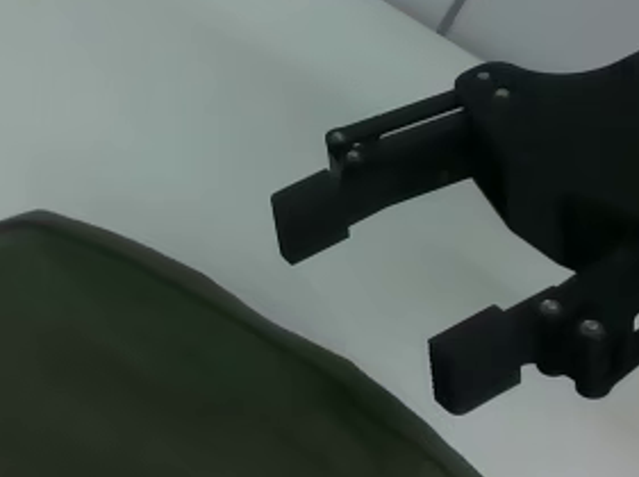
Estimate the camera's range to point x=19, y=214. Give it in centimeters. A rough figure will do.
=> 46 centimeters
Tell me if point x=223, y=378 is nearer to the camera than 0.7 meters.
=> yes
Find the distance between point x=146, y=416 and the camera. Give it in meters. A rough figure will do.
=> 0.42 meters
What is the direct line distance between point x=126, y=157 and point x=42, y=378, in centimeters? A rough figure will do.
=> 15 centimeters
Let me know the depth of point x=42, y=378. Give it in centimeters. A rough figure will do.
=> 41 centimeters
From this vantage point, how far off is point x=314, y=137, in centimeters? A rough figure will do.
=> 63 centimeters
